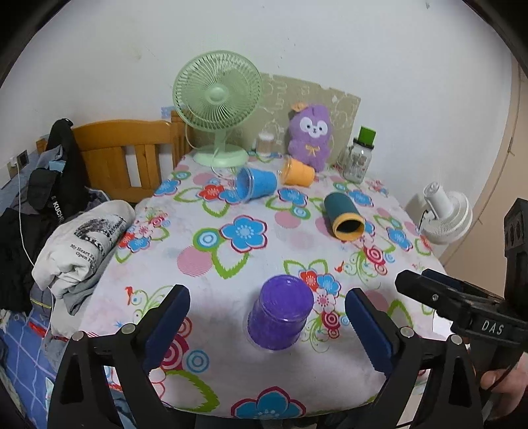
**What's the camera depth reading for the green fan (m)?**
0.370 metres.

**What's the camera depth reading for the purple plastic cup located at (279, 313) (m)?**
0.172 metres.

**What's the camera depth reading for the blue cup located at (253, 183) (m)?**
0.398 metres.

**What's the camera depth reading for the orange cup located at (294, 173) (m)?**
0.488 metres.

**What's the camera depth reading for the purple plush (m)?**
0.566 metres.

**What's the camera depth reading for the wooden headboard (m)?**
0.563 metres.

**Width across the blue cup located at (253, 183), please. Give it in m.**
0.062 metres.

**Give an estimate of the overall length of the blue cup located at (253, 183). Give it in m.**
0.094 metres.

